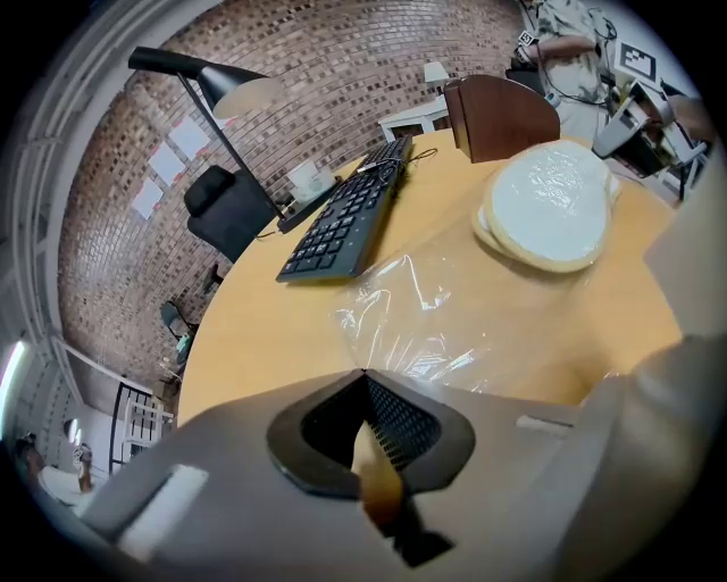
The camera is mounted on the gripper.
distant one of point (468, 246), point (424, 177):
point (424, 177)
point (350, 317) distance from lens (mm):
146
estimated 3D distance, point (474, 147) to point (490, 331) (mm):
258
